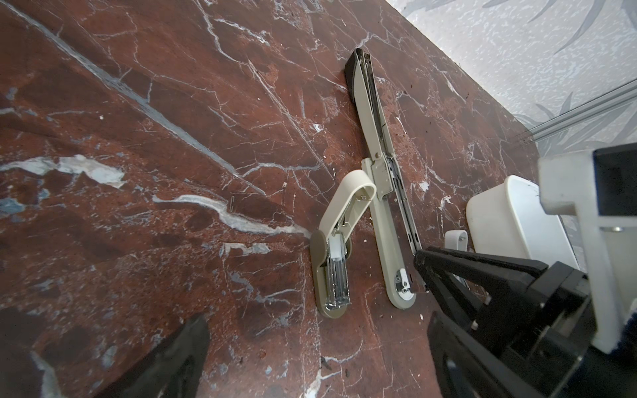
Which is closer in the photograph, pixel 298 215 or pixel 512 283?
pixel 512 283

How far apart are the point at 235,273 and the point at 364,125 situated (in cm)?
20.5

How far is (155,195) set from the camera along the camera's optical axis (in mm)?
151

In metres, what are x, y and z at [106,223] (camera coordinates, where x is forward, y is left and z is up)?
(0.134, 0.127, -0.014)

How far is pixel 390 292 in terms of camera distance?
21.8cm

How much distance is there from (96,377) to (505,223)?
0.40m

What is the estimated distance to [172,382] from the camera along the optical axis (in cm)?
7.9

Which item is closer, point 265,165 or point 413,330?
point 265,165

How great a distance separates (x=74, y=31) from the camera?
0.16m

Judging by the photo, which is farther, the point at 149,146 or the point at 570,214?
the point at 149,146

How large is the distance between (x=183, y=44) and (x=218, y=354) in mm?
231

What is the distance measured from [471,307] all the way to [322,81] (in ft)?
0.86

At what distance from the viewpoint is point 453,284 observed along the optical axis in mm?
186

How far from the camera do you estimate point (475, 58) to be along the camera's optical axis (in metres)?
0.57

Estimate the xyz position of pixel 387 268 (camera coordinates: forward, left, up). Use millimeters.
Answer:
(223, -70, -66)

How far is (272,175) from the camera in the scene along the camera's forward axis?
19.9 cm

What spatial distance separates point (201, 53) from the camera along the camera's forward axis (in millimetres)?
202

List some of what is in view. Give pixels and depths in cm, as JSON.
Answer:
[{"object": "small beige stapler", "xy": [332, 261], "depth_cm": 17.9}]
